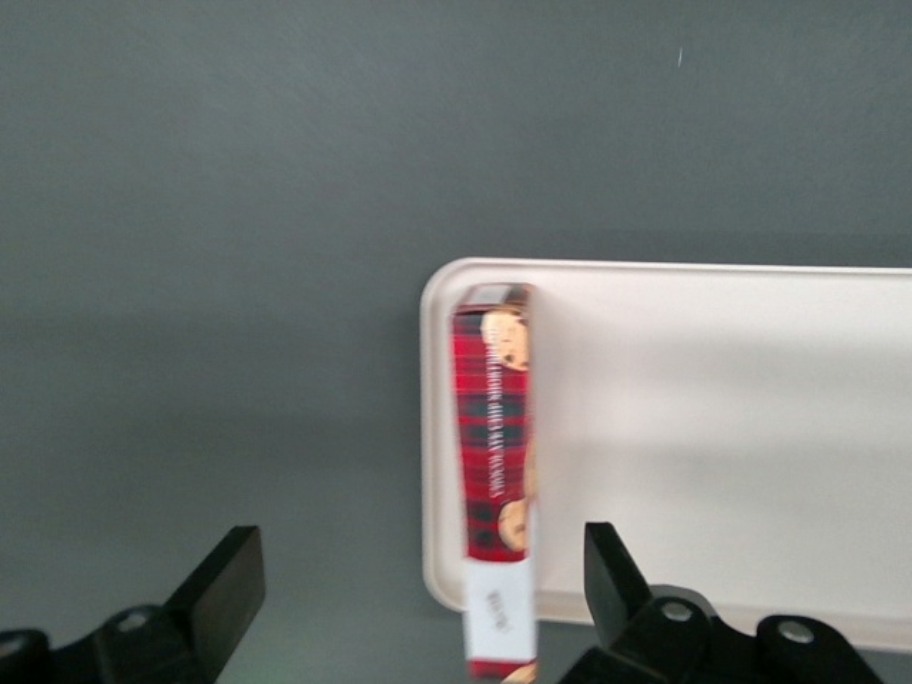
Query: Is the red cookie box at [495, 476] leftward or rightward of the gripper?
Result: right
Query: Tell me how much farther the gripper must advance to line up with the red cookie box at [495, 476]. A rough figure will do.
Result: approx. 10 centimeters
